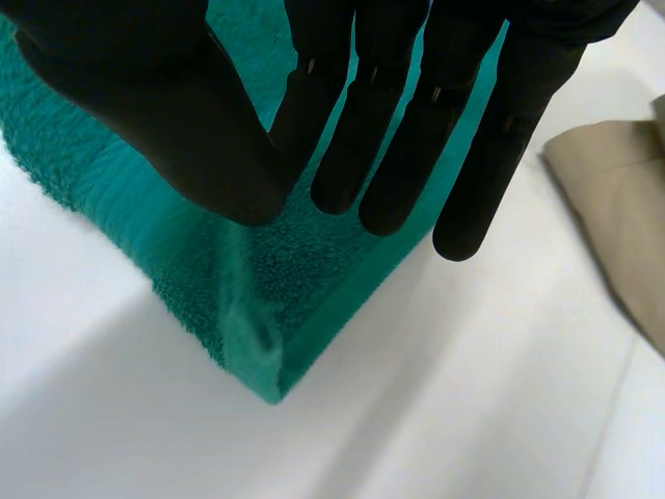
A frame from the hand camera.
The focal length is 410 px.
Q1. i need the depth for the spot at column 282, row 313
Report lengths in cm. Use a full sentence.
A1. Relative to the camera, the spot at column 282, row 313 sits at a depth of 16.9 cm.

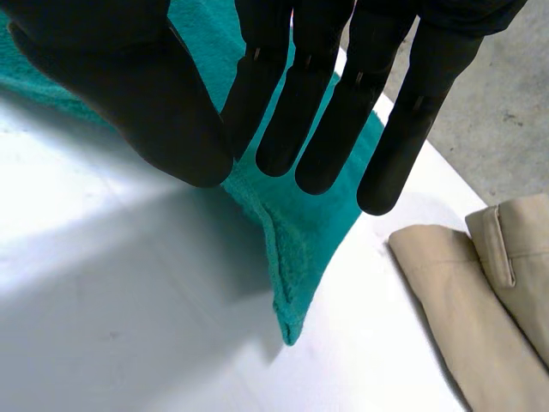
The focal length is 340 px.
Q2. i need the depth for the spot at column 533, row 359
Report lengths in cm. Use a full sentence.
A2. Relative to the camera, the spot at column 533, row 359 sits at a depth of 21.7 cm.

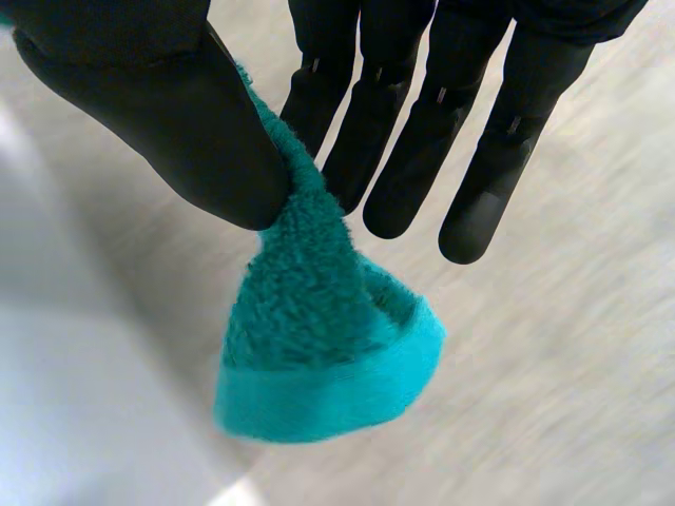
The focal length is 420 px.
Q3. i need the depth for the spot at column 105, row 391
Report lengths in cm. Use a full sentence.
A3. Relative to the camera, the spot at column 105, row 391 sits at a depth of 48.9 cm.

